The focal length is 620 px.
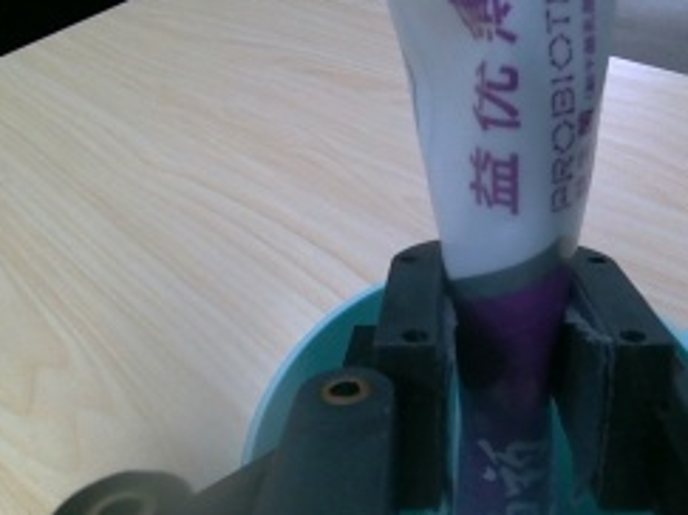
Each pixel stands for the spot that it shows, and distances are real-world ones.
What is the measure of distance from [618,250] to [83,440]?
9.20 inches

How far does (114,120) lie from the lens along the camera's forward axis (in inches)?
17.43

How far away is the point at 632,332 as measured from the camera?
0.240 ft

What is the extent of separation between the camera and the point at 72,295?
319 millimetres

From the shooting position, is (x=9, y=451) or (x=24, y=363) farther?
(x=24, y=363)

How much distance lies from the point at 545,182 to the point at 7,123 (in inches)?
18.86

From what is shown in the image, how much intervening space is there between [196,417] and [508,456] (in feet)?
0.595

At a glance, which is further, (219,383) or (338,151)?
(338,151)

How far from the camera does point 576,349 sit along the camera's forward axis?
0.081m

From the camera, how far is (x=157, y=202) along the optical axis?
36.2cm

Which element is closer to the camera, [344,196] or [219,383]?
[219,383]

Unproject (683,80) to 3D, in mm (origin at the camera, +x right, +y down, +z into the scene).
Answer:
(203, -107, 341)

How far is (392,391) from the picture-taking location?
7.0 cm

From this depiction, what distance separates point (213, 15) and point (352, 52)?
161 millimetres

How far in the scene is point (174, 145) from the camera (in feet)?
1.320

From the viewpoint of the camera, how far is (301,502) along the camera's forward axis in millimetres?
56

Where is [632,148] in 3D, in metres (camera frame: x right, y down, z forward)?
(0.154, -0.058, 0.308)
